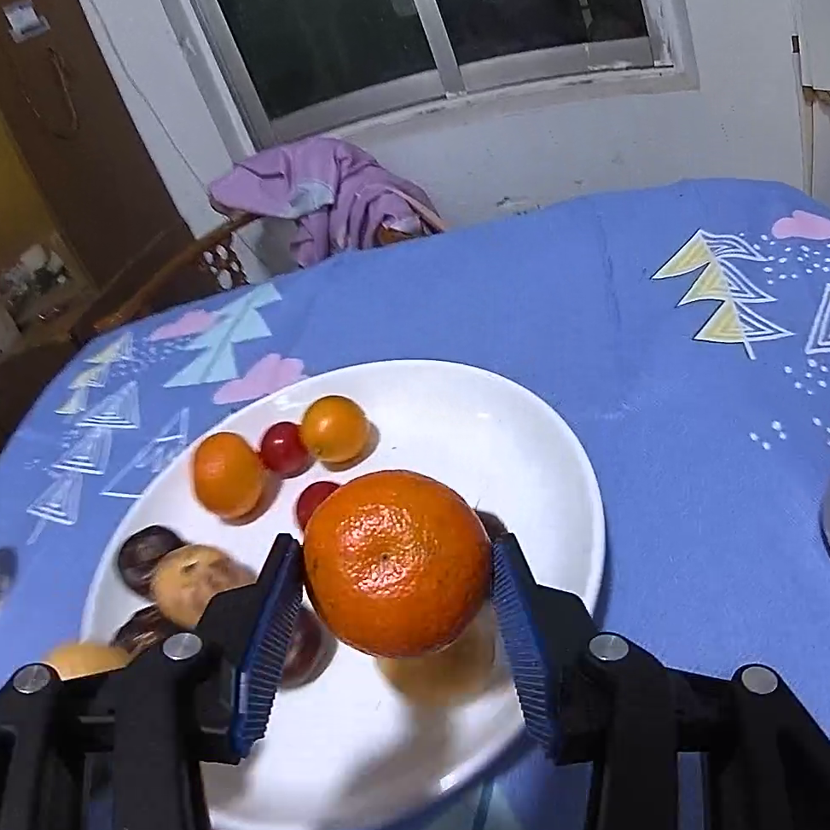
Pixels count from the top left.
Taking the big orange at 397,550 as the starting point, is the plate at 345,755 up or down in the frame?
down
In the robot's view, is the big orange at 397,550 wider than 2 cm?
yes
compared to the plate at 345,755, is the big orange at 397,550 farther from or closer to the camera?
closer
